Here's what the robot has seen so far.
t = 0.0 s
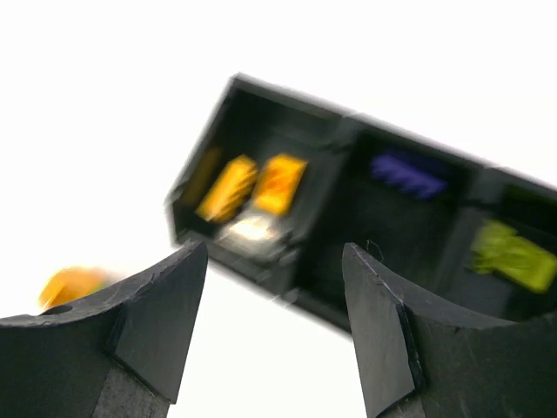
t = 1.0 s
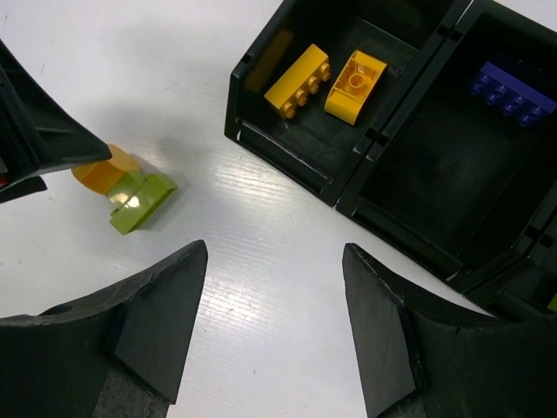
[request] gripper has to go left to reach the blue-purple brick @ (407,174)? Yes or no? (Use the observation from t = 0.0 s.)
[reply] no
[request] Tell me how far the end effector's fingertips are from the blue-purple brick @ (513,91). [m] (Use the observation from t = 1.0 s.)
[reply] 0.244 metres
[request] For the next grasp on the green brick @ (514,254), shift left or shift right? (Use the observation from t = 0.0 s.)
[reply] right
